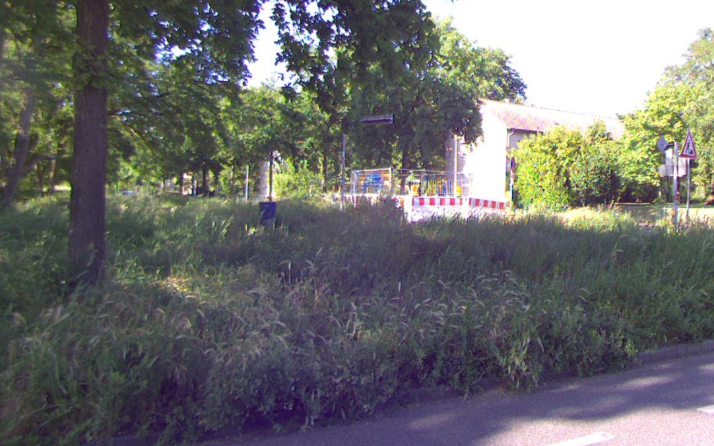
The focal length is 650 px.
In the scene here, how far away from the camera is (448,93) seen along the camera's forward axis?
31.3 m

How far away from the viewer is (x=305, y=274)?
6.12 metres

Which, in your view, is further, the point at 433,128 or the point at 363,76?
the point at 433,128

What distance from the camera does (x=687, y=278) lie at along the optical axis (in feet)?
23.0

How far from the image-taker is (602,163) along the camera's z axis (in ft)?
142

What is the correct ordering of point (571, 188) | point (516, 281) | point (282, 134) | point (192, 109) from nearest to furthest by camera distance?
1. point (516, 281)
2. point (192, 109)
3. point (282, 134)
4. point (571, 188)

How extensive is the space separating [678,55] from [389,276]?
175 ft

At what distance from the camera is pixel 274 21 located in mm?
7587

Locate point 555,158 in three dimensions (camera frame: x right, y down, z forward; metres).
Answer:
(14.57, -4.52, 46.12)

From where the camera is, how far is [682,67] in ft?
165

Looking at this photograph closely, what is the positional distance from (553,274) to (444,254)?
4.10ft

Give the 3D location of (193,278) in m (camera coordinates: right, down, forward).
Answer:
(-1.54, 0.49, 6.48)

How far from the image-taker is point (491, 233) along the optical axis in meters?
8.80

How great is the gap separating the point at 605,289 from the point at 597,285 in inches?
3.6

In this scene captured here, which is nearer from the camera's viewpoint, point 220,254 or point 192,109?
point 220,254

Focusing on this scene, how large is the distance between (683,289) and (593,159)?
129ft

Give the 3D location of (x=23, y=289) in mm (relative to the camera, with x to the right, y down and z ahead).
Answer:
(-2835, 537, 6015)

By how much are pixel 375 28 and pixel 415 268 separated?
2.71 meters

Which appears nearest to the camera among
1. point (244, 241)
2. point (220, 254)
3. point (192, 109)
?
point (220, 254)

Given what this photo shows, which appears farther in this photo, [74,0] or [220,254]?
[220,254]

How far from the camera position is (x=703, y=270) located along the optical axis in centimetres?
728

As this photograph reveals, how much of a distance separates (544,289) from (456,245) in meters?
2.11

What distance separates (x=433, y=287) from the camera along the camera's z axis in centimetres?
715
